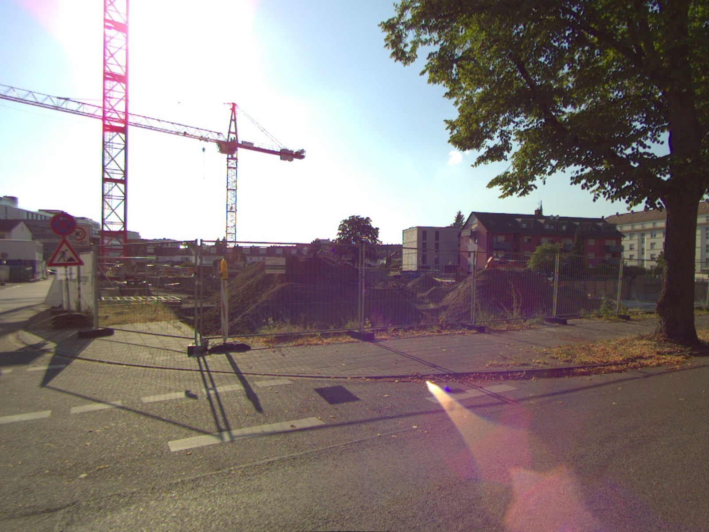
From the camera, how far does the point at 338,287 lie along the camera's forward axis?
624 inches

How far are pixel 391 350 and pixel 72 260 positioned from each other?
9.09 metres

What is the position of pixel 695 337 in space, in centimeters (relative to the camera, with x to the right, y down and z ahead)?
(784, 158, 1012)

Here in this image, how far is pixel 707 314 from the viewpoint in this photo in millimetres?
16373

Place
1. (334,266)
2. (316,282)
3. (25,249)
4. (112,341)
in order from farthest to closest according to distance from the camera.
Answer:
1. (25,249)
2. (334,266)
3. (316,282)
4. (112,341)

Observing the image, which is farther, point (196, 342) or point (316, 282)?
point (316, 282)

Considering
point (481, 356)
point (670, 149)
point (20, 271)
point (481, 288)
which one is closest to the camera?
point (481, 356)

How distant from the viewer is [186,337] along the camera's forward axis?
9001 mm

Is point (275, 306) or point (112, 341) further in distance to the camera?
point (275, 306)

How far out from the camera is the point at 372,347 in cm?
826

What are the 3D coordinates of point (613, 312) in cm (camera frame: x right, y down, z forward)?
(883, 153, 1498)

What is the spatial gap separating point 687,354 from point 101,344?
38.3ft

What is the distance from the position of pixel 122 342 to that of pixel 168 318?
376 cm

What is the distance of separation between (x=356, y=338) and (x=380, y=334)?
0.75 metres

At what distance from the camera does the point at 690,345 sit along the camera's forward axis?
946 centimetres

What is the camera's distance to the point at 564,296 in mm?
28391

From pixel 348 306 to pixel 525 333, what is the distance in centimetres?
611

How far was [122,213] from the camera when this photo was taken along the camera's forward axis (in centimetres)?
4069

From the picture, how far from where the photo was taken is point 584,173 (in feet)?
36.2

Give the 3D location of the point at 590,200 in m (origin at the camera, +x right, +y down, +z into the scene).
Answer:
(6.35, -1.70, 11.81)

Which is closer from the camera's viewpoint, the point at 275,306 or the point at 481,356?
the point at 481,356

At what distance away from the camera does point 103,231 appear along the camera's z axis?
3957 cm

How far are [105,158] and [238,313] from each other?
31613 millimetres
